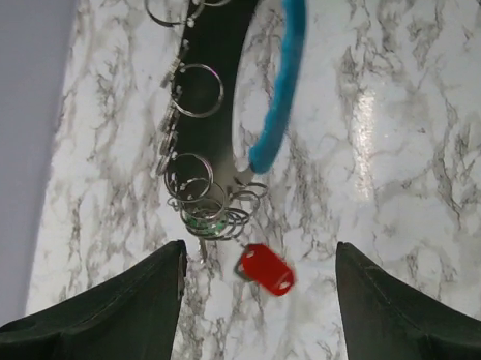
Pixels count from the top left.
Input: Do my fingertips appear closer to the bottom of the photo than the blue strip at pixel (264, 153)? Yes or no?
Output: Yes.
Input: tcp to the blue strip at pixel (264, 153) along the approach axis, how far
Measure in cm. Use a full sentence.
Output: Moving straight along its axis, the tool tip reaches the level of the blue strip at pixel (264, 153) after 10.1 cm.
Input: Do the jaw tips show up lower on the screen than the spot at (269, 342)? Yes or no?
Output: No.
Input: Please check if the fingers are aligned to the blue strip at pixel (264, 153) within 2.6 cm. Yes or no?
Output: no
